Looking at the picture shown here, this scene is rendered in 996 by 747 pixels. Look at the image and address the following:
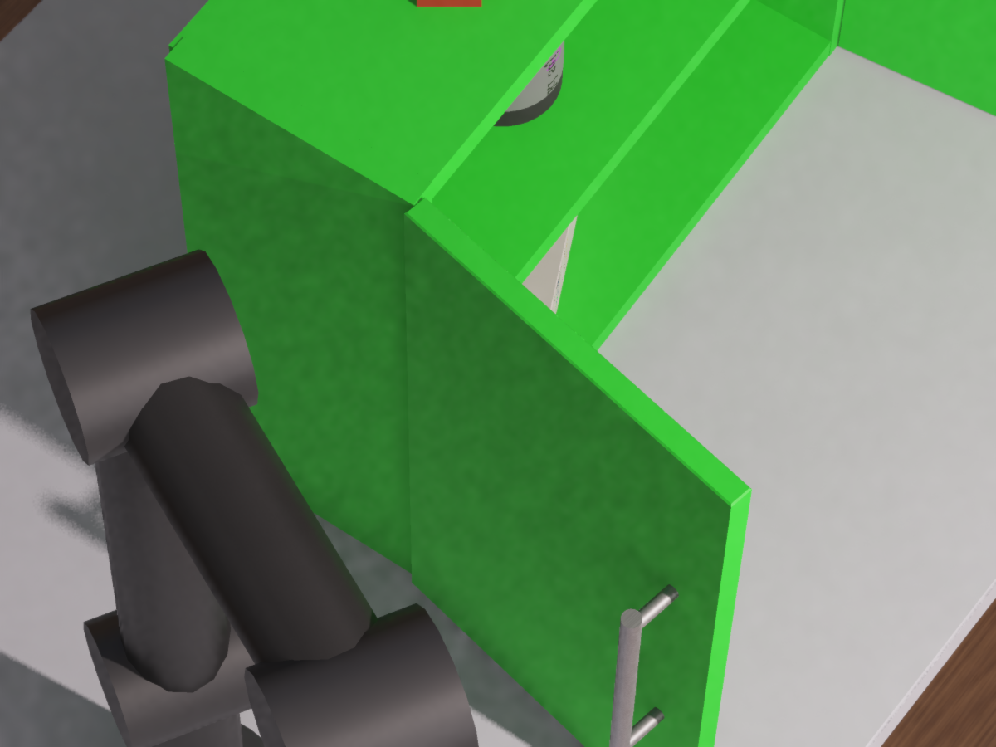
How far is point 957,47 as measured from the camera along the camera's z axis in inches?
90.05

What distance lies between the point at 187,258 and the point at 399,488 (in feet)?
1.637

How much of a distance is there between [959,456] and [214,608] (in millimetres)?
574

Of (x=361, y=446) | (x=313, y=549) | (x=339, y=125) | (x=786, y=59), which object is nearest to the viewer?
(x=313, y=549)

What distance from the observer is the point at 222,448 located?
61.81 inches

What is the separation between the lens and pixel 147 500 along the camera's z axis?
167.4 centimetres

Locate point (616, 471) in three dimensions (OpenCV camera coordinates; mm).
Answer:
(58, 48, 1809)

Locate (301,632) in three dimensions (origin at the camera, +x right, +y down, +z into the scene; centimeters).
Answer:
(-8.2, 10.8, 154.9)

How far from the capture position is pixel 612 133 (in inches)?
81.34

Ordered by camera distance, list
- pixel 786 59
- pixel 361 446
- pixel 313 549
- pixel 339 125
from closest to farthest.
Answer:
pixel 313 549 < pixel 339 125 < pixel 361 446 < pixel 786 59

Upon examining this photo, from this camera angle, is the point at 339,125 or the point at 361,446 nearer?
the point at 339,125

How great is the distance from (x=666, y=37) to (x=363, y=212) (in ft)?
1.045

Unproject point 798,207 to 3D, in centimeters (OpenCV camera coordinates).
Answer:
(18.6, -10.3, 229.2)

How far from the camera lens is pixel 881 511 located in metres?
2.185

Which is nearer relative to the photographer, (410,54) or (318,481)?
(410,54)

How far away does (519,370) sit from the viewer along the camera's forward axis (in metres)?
1.823

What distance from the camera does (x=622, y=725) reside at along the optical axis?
6.326ft

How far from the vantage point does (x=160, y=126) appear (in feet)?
7.602

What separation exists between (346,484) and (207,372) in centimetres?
54.4

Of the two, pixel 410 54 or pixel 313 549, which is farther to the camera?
pixel 410 54

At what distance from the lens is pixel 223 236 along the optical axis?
1.969 metres

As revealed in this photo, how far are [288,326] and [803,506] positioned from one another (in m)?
0.361

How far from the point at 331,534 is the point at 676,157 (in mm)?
331
